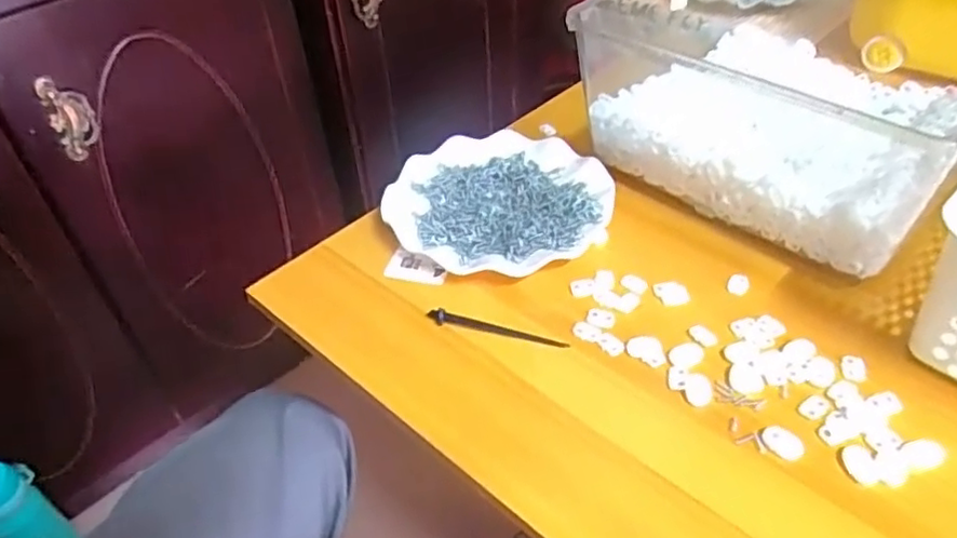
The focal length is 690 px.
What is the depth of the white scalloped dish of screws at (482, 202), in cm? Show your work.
Opposite edges: (382, 197), (614, 208)
Actual size across the line of sight ≈ 19.8 cm
Size in pixels = √((614 - 382)² + (208 - 197)²) = 232 px
Distance = focal length × actual size / size in pixels = 690 × 19.8 / 232 = 58.9 cm
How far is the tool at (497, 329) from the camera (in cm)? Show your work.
Opposite edges: (430, 310), (566, 347)
Actual size across the line of sight ≈ 10.2 cm
Size in pixels = √((566 - 430)² + (347 - 310)²) = 141 px
Distance = focal length × actual size / size in pixels = 690 × 10.2 / 141 = 49.9 cm
